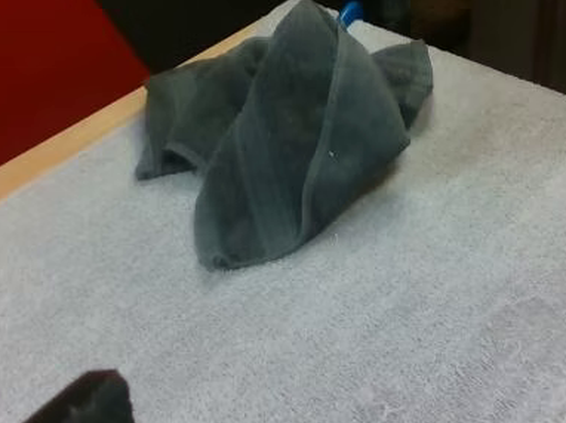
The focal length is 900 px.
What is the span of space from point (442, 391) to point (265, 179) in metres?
0.18

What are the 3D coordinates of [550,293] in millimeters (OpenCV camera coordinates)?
(163, 50, 540)

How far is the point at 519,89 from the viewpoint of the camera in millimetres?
667

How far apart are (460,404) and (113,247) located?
0.757 feet

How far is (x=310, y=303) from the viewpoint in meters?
0.54

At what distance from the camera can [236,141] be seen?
610mm

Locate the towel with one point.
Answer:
[297,130]

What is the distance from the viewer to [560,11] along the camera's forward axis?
3.350 ft

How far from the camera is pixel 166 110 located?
0.65 m

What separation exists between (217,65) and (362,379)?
0.27 metres

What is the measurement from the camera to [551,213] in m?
0.58

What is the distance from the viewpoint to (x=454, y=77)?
2.211 ft

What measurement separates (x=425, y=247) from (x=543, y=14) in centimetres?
57.9

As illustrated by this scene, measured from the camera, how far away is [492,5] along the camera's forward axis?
108.3 centimetres

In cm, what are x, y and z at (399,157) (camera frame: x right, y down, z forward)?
(8.0, -3.7, 61.9)
